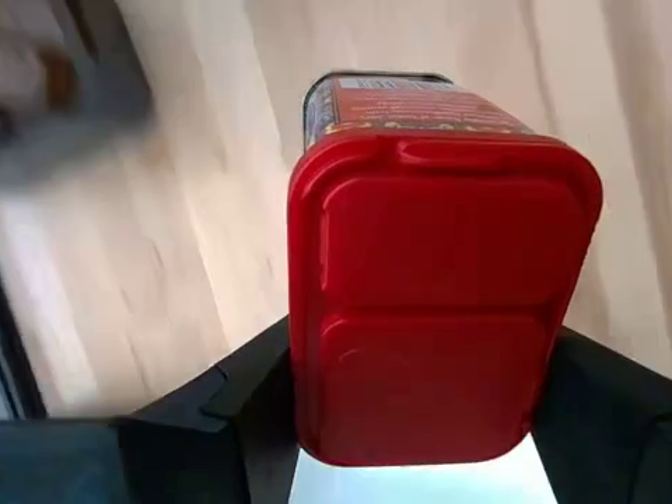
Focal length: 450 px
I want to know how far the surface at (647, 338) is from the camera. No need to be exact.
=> The camera is 30 cm from the surface at (647, 338).
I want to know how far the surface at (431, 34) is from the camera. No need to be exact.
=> The camera is 31 cm from the surface at (431, 34).
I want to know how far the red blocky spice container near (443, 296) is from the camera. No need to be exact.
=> The camera is 7 cm from the red blocky spice container near (443, 296).
